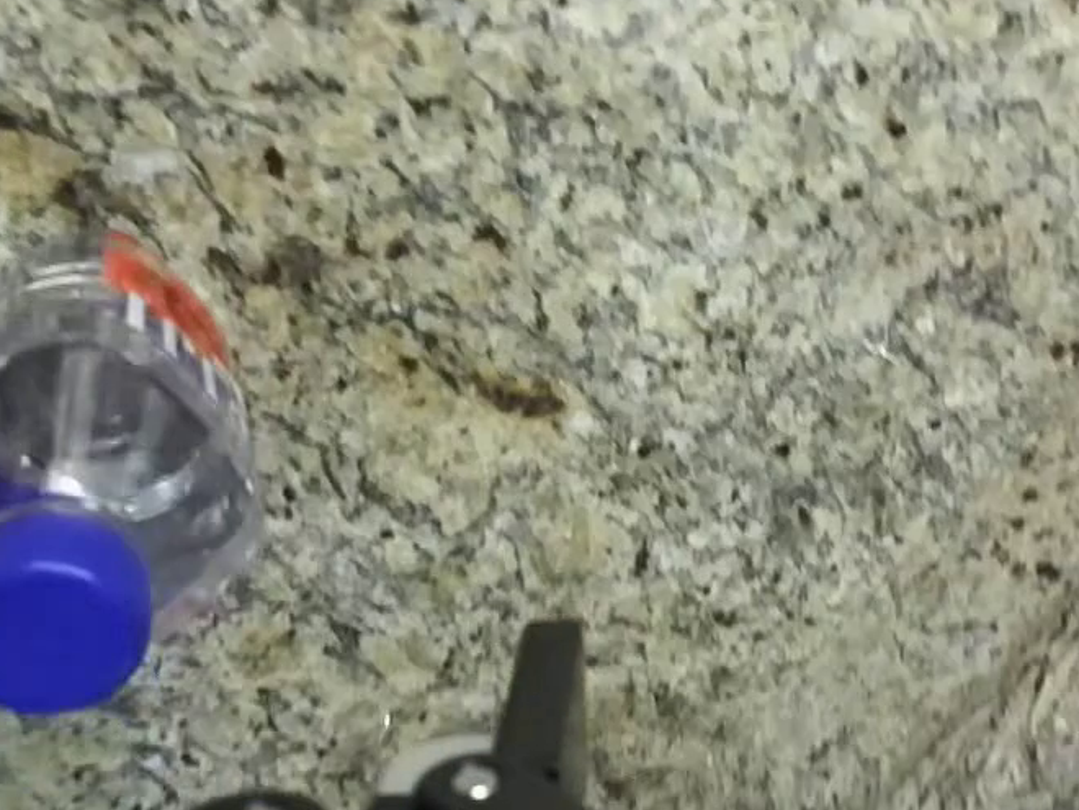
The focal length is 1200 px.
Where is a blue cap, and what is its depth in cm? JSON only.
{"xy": [51, 578], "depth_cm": 19.2}
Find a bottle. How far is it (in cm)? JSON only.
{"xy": [51, 468], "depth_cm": 22.9}
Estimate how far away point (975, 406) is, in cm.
46.5
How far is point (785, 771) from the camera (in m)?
0.460
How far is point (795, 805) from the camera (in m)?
0.447
